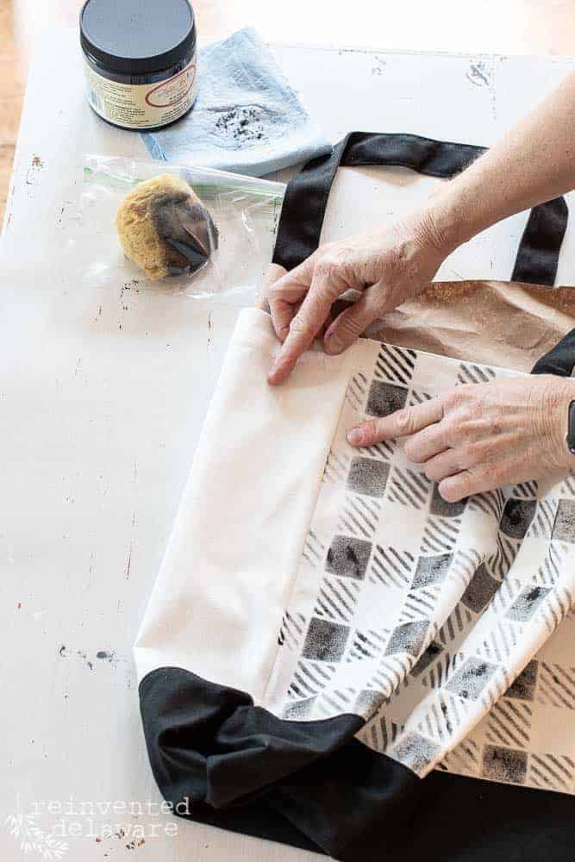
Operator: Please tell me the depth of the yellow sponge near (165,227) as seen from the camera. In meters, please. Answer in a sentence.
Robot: As far as I can tell, the yellow sponge near (165,227) is 0.977 metres from the camera.
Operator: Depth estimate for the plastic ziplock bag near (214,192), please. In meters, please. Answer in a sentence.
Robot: The range from the camera to the plastic ziplock bag near (214,192) is 1.034 metres.
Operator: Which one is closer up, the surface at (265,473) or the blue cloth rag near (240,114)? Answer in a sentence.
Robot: Between the surface at (265,473) and the blue cloth rag near (240,114), the one more in the foreground is the surface at (265,473).
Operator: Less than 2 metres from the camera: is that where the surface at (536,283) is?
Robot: Yep
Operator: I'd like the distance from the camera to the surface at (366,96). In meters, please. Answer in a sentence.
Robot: The surface at (366,96) appears at a camera distance of 1.089 metres.
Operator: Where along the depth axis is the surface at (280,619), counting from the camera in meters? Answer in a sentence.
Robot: The distance from the camera to the surface at (280,619) is 0.873 metres.
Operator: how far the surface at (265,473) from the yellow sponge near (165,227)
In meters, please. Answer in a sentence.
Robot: From the surface at (265,473) to the yellow sponge near (165,227) it is 0.209 metres.
